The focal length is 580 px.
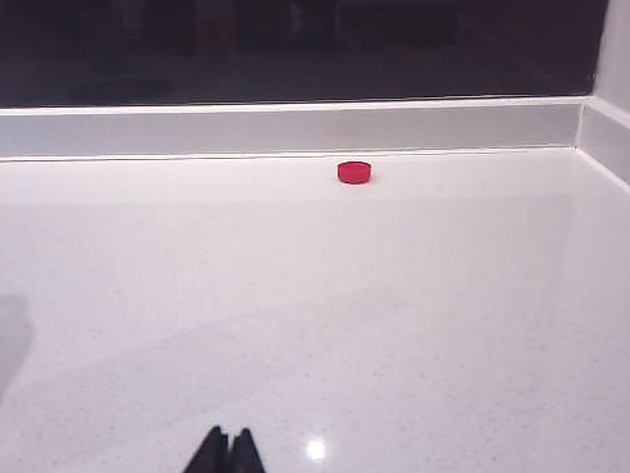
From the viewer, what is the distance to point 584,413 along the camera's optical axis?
28.3 centimetres

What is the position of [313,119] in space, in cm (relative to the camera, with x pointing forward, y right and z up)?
(63.9, -0.2, 12.8)

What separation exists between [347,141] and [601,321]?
35.9cm

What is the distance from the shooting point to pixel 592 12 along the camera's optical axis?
0.63 m

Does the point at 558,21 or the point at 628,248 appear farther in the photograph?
the point at 558,21

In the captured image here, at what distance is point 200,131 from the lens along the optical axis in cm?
64.0

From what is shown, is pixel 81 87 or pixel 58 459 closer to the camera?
pixel 58 459

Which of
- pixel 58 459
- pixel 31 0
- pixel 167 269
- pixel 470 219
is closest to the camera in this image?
pixel 58 459

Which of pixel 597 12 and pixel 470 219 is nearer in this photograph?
pixel 470 219

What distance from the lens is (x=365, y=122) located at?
0.64m

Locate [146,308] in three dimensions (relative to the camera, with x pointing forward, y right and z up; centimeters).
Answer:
(36.5, -10.7, -4.5)

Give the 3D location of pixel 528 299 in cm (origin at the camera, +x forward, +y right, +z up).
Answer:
(37.7, 13.4, -4.0)

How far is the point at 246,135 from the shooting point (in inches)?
25.34

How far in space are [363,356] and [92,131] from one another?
1.500 feet

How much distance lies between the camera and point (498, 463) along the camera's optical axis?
255 millimetres

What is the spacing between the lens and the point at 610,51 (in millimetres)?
624

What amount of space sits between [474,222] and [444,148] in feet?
0.63

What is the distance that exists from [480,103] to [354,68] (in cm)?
14.3

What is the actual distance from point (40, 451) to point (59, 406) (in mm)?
29

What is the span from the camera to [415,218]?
496 mm

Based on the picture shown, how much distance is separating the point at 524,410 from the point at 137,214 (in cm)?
35.1

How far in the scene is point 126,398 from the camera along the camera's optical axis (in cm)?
28.9

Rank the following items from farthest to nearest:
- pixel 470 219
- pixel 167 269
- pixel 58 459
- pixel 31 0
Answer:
pixel 31 0 → pixel 470 219 → pixel 167 269 → pixel 58 459
